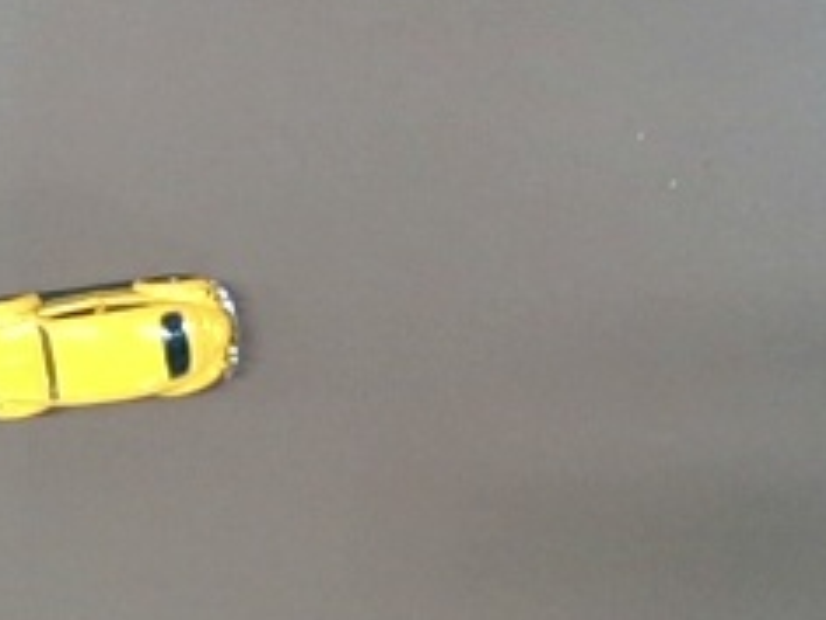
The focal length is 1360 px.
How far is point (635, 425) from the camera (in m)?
0.550
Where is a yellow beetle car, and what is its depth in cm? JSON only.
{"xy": [103, 348], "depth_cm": 51.4}
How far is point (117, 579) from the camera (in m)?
0.563
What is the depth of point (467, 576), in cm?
56.0
